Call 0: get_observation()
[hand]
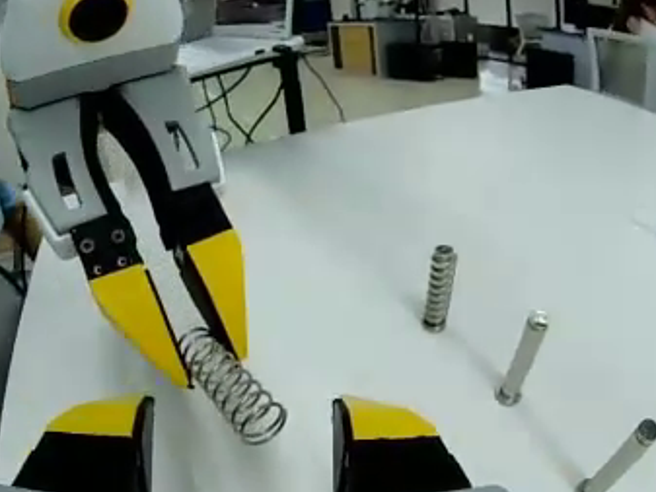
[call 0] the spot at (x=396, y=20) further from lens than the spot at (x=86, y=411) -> yes
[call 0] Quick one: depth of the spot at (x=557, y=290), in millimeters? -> 279 mm
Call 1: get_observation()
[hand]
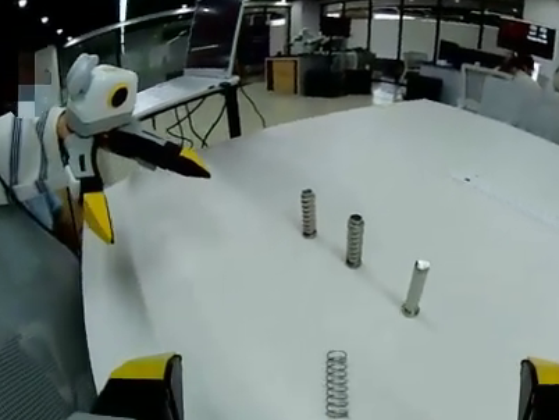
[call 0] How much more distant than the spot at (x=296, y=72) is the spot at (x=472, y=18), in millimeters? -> 3976 mm
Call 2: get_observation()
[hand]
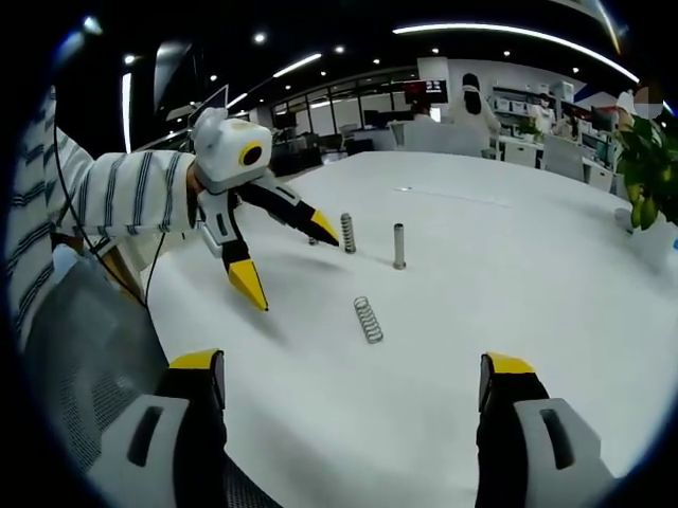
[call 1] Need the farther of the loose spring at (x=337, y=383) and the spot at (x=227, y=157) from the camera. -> the spot at (x=227, y=157)
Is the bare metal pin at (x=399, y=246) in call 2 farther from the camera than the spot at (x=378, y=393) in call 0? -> yes
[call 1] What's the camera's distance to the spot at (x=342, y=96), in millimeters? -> 4748 mm
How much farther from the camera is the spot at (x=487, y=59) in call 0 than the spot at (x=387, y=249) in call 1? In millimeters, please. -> 4325 mm
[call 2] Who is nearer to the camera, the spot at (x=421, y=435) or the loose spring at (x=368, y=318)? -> the spot at (x=421, y=435)
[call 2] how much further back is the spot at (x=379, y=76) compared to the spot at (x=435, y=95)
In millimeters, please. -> 1725 mm
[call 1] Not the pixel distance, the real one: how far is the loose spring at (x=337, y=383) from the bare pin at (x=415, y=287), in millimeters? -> 99 mm
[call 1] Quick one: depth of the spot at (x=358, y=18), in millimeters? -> 5068 mm
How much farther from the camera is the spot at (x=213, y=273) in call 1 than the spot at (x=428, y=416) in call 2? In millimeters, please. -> 180 mm
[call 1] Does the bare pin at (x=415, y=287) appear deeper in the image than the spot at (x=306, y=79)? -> no
